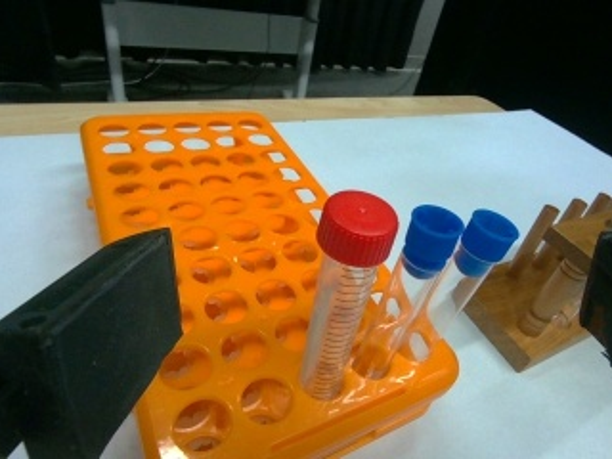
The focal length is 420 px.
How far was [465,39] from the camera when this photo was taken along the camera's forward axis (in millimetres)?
1346

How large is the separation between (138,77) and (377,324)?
1976 mm

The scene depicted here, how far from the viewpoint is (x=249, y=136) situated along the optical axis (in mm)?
297

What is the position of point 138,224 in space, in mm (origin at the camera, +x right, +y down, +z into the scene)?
(-81, -2, 210)

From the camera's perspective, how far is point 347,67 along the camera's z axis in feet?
8.165

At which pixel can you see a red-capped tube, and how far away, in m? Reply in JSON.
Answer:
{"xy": [350, 278], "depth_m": 0.113}

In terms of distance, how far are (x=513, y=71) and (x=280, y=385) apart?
1.326 meters

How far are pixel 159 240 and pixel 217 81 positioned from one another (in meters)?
2.094

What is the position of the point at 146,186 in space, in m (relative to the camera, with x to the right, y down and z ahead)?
(-0.086, -0.023, 0.234)

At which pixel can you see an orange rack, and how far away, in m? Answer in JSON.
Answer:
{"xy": [194, 192], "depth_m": 0.237}

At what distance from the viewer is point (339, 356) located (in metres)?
0.140

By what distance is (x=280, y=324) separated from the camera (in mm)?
178

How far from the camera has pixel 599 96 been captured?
96.5cm

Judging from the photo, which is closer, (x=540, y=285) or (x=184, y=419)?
(x=184, y=419)

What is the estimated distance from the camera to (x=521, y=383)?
228 mm

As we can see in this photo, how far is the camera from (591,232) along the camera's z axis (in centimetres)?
20.3

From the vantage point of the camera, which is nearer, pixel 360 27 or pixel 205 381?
pixel 205 381

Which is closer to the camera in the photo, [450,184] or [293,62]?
[450,184]

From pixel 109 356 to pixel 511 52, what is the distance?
140.6 centimetres
